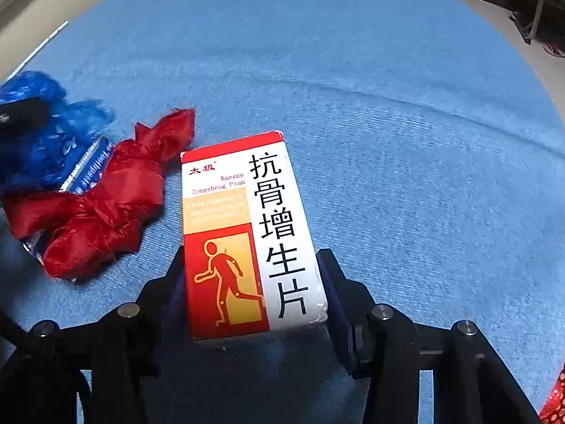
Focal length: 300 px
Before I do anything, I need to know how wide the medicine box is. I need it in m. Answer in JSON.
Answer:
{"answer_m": 0.045}
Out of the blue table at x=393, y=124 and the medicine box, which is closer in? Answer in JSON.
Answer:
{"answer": "medicine box"}
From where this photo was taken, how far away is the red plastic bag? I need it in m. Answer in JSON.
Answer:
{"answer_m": 0.138}
